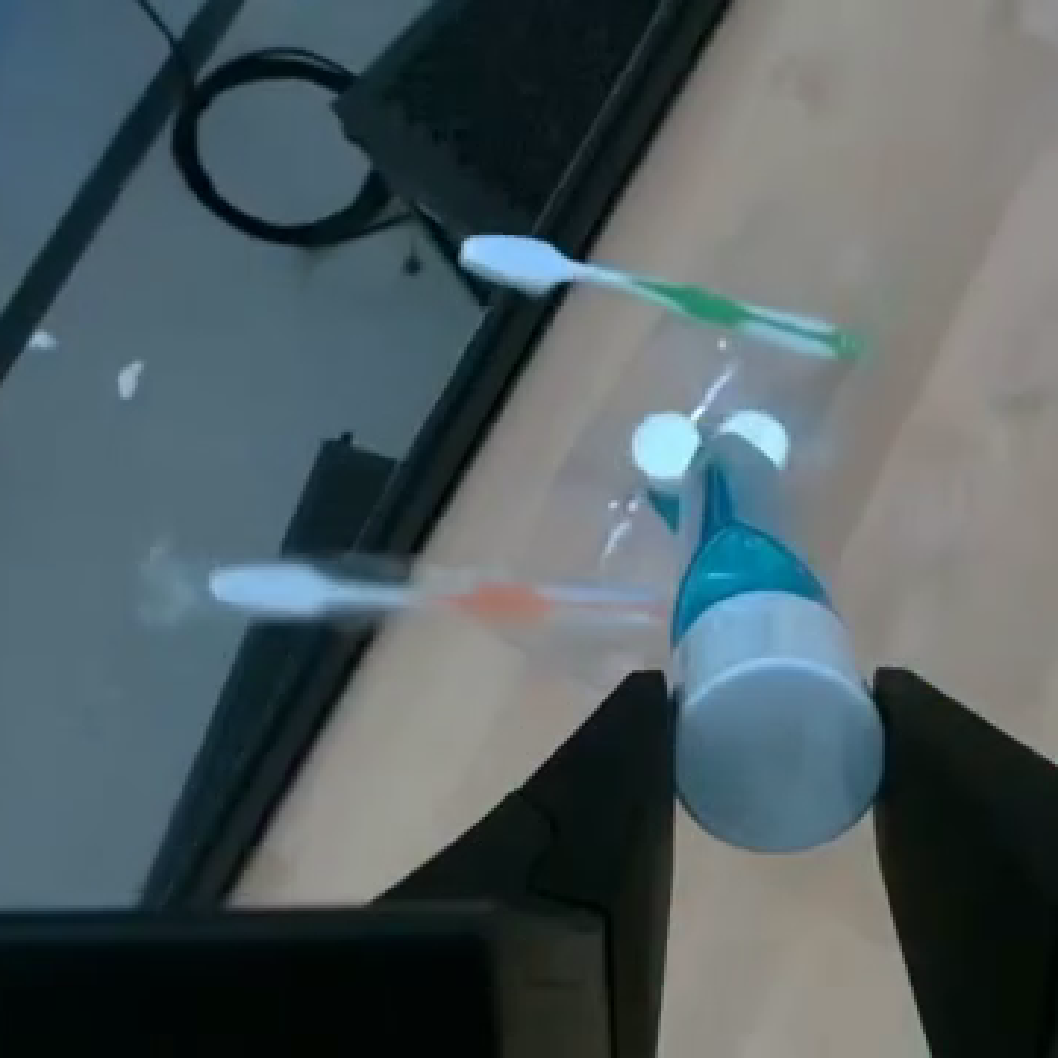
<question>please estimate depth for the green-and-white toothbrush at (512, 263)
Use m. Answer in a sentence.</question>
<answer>In camera coordinates, the green-and-white toothbrush at (512, 263) has a depth of 0.277 metres.</answer>
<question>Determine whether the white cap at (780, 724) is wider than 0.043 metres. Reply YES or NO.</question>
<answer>NO</answer>
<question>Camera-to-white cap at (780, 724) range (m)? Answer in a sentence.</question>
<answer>The white cap at (780, 724) is at a depth of 0.094 metres.</answer>
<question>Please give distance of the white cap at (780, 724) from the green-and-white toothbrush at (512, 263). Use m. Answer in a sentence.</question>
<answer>The vector from the white cap at (780, 724) to the green-and-white toothbrush at (512, 263) has a length of 0.216 metres.</answer>
